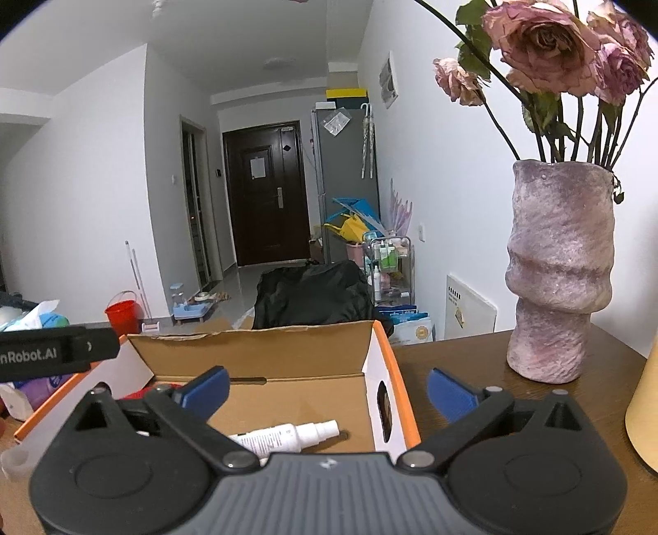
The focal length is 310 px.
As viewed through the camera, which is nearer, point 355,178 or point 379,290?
point 379,290

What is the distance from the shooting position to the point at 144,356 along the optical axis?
1.158 feet

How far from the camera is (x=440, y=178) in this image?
1.24 meters

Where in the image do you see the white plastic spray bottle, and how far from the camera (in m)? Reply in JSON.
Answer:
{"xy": [287, 433], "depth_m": 0.234}

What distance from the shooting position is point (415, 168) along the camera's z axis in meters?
1.56

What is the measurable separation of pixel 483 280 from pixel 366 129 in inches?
84.11

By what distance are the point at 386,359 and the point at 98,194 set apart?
298.1 cm

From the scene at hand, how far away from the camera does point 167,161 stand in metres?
2.48

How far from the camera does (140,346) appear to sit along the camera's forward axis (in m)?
0.35

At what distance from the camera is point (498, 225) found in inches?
32.35

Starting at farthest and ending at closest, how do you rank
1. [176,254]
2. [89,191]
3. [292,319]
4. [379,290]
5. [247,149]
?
[247,149] → [176,254] → [89,191] → [379,290] → [292,319]

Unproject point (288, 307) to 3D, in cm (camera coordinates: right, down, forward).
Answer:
(-18.3, 4.6, 135.5)

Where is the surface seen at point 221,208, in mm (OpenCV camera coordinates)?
(-1562, -1276, 4087)

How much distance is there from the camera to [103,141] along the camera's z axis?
75.74 inches

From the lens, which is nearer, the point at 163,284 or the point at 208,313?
the point at 163,284

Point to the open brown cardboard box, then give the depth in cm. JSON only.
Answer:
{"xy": [263, 353], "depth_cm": 34.7}

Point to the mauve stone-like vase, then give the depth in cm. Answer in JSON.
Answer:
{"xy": [559, 268], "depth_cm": 23.2}

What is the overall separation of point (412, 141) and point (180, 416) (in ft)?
5.83

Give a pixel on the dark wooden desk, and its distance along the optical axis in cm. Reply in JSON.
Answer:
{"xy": [464, 362], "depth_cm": 35.6}

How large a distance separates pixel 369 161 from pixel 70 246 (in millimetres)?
3031

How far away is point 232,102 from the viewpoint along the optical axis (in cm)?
373.1
